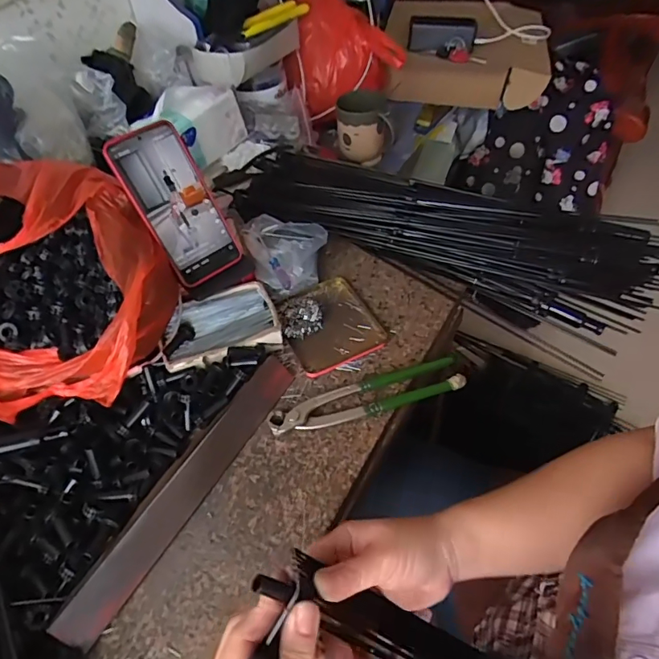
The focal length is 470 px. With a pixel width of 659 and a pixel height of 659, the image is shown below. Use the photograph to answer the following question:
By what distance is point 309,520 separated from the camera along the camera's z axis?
1.362 ft

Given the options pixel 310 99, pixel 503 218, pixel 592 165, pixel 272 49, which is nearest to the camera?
pixel 503 218

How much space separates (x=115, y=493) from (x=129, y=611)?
0.320 ft

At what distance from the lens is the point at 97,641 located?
368 mm

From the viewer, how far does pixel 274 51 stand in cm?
77.8

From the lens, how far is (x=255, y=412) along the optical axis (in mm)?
482

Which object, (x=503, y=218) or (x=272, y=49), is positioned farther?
(x=272, y=49)

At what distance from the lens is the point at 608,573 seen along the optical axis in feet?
0.758

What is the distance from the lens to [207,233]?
0.527 metres

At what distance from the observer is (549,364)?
139.0 cm

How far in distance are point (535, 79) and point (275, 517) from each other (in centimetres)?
93.3

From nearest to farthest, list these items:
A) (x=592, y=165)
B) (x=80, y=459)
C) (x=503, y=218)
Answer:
(x=80, y=459) < (x=503, y=218) < (x=592, y=165)

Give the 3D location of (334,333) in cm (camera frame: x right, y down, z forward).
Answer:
(0.6, 0.4, 54.6)

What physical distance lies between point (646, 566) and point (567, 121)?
1219mm

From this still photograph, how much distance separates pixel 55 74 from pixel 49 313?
0.356 m

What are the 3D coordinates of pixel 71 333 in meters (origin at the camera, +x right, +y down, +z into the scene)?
(-0.243, 0.004, 0.447)

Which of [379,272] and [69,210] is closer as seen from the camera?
[69,210]

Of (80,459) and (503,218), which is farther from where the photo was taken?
(503,218)

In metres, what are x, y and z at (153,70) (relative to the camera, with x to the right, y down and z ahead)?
(-0.272, -0.401, 0.734)

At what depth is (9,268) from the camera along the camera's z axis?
467 mm

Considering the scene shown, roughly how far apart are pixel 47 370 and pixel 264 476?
22.3cm

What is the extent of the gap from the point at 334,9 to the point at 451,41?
254 mm

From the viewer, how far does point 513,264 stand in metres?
0.556
